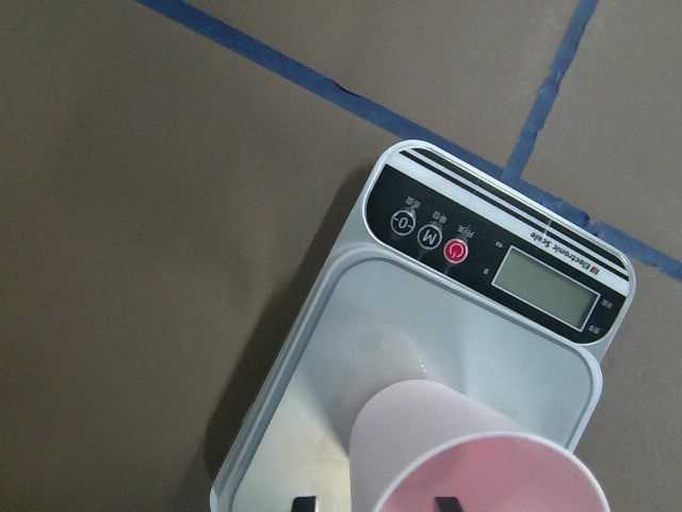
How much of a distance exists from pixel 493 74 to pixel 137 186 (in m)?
0.184

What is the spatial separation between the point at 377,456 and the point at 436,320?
7.0 cm

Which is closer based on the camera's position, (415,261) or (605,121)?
(415,261)

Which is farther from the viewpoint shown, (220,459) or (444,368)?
(220,459)

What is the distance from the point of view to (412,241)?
0.233m

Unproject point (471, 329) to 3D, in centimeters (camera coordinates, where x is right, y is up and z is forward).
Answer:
(5.9, -3.2, 22.7)

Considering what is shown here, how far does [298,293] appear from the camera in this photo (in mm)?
248

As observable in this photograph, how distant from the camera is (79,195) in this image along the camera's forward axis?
0.233 m

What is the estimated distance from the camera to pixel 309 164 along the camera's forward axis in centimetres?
24.4

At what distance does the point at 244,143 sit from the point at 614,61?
196mm

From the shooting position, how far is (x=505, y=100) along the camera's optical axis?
253mm

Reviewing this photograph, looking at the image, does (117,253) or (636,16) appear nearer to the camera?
(117,253)

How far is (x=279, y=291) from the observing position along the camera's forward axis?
9.71 inches

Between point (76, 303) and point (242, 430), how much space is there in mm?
100

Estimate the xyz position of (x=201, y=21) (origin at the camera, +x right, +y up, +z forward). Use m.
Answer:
(-0.066, 0.112, 0.234)

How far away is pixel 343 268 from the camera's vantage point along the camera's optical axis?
0.217 metres

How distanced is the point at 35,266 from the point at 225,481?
0.134 metres

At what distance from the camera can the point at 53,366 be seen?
236 mm

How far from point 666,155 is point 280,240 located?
211 millimetres

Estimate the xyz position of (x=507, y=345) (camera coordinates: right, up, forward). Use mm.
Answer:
(77, -40, 229)

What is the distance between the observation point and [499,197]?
237mm
